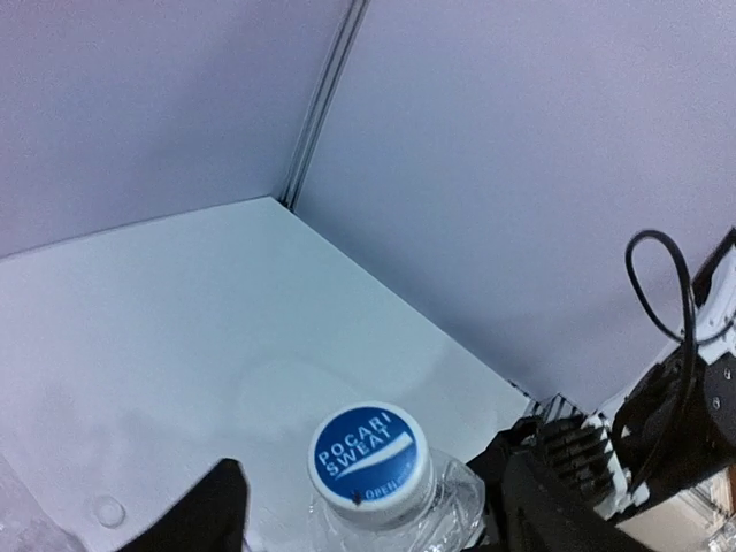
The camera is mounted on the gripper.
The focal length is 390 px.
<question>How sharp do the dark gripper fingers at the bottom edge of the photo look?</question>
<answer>They look blurry and out of focus.</answer>
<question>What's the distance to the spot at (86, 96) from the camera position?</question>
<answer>412 mm</answer>
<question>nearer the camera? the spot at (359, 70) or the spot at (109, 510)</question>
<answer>the spot at (109, 510)</answer>
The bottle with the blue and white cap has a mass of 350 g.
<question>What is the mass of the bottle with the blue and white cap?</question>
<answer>350 g</answer>
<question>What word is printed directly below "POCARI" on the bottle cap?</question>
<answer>Sweat</answer>
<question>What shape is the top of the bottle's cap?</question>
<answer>Round</answer>
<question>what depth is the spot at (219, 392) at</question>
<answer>449 mm</answer>
